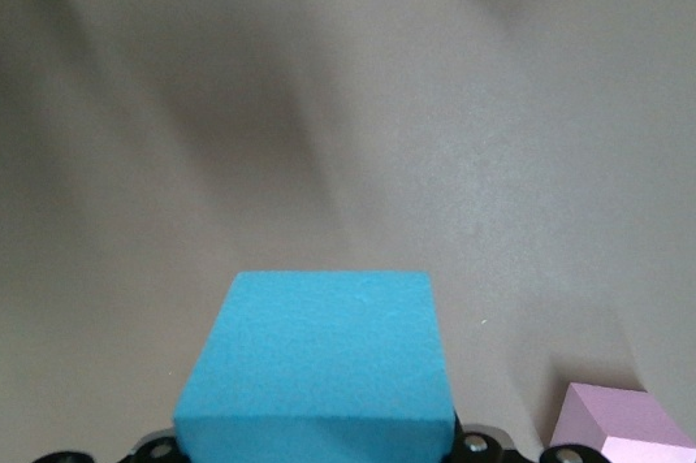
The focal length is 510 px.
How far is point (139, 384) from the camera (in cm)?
36.0
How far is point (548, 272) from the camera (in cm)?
33.8
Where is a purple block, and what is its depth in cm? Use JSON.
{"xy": [621, 423], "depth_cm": 31.9}
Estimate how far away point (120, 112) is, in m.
0.312
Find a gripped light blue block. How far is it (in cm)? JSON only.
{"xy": [315, 415], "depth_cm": 10.4}
